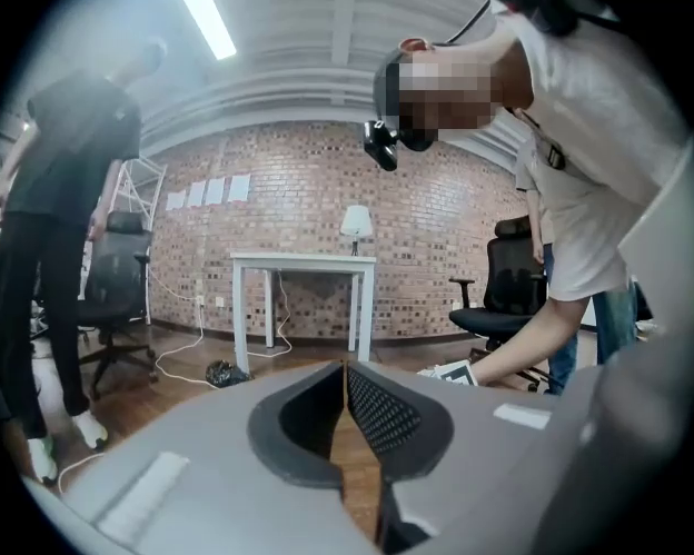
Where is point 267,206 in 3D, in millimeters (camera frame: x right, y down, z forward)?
(-743, -671, 1403)

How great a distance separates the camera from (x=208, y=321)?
1.341 meters

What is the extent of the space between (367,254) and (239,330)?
1164 mm

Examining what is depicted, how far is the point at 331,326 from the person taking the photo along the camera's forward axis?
1465 mm

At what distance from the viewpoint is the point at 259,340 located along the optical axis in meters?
1.388

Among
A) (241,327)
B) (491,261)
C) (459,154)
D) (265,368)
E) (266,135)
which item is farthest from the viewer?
(459,154)

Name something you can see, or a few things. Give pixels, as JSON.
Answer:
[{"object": "office chair", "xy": [506, 294]}]

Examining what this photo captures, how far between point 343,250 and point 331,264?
2.028 ft

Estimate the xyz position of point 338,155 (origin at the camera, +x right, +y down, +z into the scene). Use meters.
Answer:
(-0.077, -1.236, 1.460)

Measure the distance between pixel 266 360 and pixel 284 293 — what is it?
23.17 inches

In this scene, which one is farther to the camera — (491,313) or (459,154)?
(459,154)

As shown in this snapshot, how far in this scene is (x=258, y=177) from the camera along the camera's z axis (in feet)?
4.552

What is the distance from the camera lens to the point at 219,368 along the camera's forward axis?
2.497ft

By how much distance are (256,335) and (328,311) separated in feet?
2.369

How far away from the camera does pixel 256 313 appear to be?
1.399 metres

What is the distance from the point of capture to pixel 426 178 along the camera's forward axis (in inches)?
60.91

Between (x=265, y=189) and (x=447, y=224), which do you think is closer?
(x=265, y=189)

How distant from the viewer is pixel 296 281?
4.702 feet
